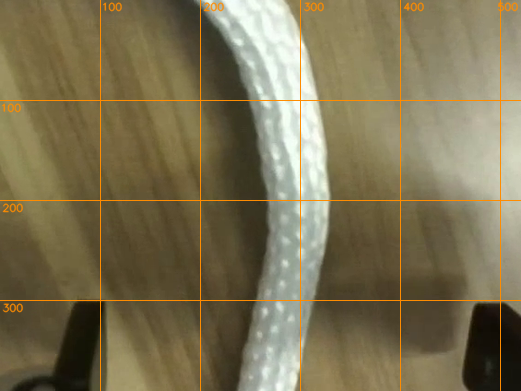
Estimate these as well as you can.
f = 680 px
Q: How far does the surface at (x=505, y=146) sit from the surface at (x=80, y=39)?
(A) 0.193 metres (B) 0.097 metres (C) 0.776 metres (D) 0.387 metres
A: (B) 0.097 metres
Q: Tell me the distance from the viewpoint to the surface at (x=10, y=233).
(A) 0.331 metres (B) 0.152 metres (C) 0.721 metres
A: (B) 0.152 metres
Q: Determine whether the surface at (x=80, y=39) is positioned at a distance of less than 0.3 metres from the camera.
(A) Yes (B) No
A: (A) Yes
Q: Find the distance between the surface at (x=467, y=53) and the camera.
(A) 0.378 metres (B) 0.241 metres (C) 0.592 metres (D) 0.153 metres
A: (D) 0.153 metres
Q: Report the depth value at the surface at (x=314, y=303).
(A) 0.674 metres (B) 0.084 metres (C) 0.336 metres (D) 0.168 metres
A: (D) 0.168 metres
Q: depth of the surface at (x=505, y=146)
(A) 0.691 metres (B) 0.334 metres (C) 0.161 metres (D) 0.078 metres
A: (C) 0.161 metres
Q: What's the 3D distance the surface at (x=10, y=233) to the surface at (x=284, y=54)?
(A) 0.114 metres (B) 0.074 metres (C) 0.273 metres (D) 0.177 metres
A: (B) 0.074 metres
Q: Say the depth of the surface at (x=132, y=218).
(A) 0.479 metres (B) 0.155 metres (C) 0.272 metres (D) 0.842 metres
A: (B) 0.155 metres
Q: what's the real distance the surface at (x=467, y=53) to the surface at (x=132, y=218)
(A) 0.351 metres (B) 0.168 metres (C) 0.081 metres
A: (C) 0.081 metres
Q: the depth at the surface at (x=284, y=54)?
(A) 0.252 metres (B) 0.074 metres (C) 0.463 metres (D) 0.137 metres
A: (D) 0.137 metres
